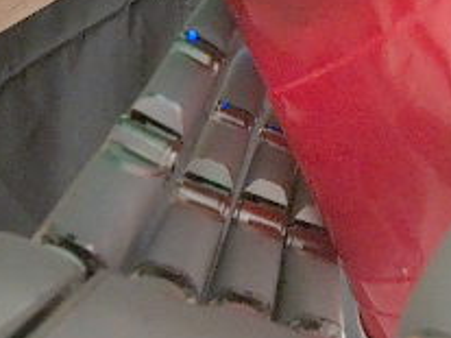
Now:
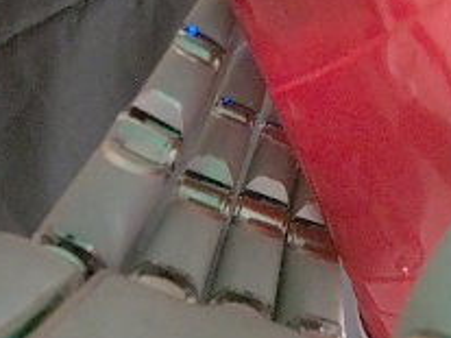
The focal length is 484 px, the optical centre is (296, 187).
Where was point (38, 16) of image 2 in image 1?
[44, 49]
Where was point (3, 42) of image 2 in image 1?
[16, 73]
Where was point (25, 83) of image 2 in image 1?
[36, 106]
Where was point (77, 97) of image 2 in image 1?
[80, 115]
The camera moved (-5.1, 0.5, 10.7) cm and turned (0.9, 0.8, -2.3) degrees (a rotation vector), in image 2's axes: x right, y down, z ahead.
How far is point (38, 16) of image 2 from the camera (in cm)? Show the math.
Match in image 1: (44, 49)
Lens distortion: small, but non-square pixels can throw off triangulation
Depth by eye ~ 57.3 cm
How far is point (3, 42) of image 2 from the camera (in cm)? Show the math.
Match in image 1: (16, 73)
Lens distortion: small, but non-square pixels can throw off triangulation
Depth by eye ~ 56.0 cm
